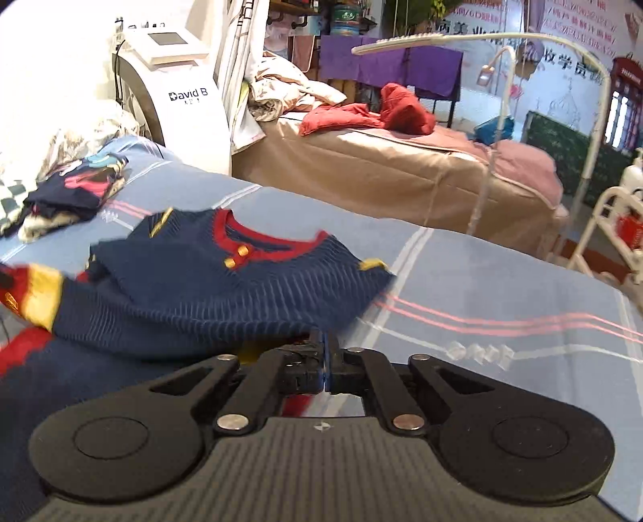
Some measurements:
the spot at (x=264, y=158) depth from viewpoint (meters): 1.201
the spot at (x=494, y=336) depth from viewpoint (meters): 0.262
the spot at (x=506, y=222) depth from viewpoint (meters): 0.903
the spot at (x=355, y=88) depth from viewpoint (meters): 1.797
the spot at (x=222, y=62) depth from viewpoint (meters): 1.010
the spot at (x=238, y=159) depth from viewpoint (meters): 1.245
